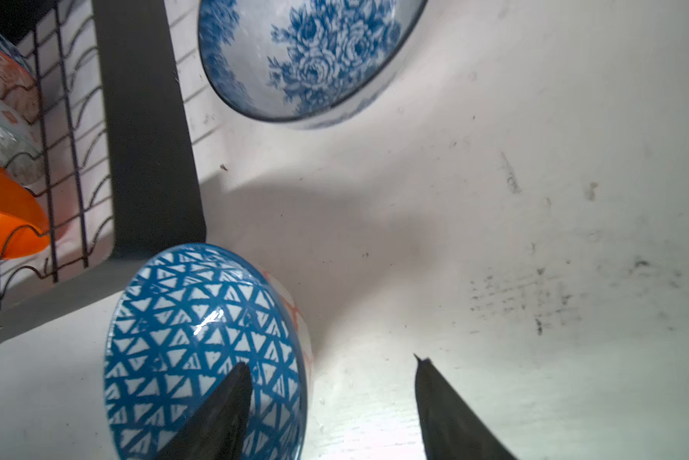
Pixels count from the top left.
Input: In a straight line, how far is the blue triangle-patterned bowl at (203, 315) from the fingertips? Use cm. Return JSON.
Output: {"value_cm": 9.7}
Input: In a straight line, how far is the blue floral bowl at (300, 63) from the fingertips? Use cm. Return JSON.
Output: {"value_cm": 16.6}
